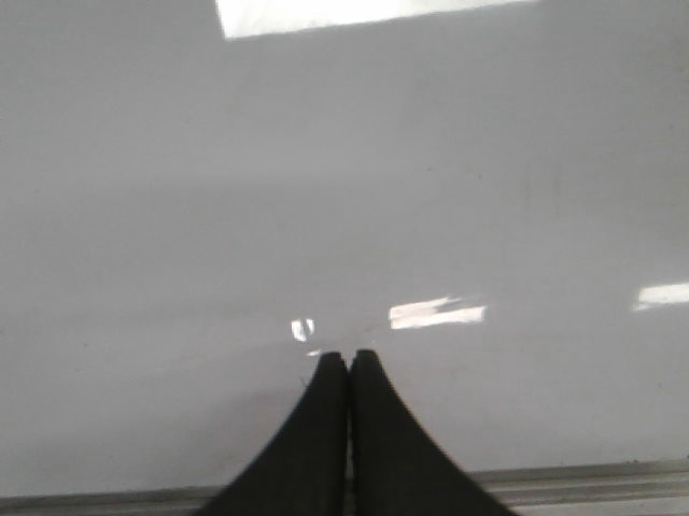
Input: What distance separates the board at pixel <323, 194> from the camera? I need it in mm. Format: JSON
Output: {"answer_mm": 153}
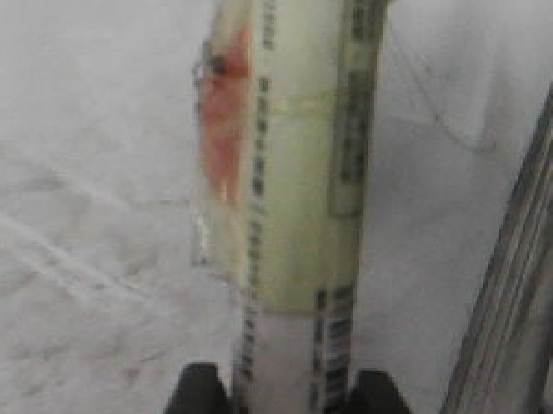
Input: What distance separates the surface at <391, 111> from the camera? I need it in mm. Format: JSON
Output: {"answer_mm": 245}
